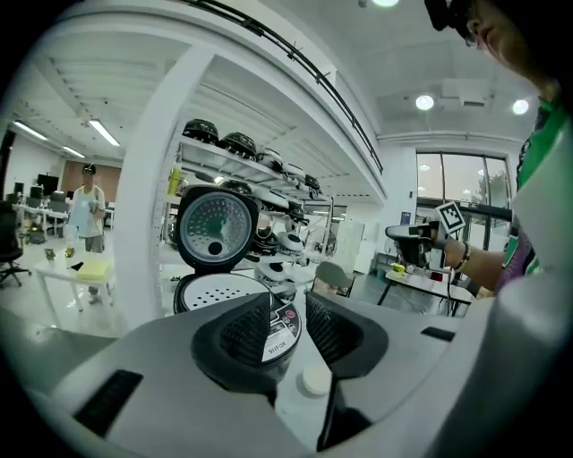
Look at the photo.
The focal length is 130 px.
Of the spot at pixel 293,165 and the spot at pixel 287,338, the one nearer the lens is the spot at pixel 287,338.
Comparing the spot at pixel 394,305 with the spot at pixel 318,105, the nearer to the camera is the spot at pixel 318,105.
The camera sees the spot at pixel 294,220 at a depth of 1.49 m.
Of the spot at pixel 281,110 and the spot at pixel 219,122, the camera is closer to the spot at pixel 281,110.
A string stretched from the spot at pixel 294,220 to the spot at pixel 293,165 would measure 0.62 m.
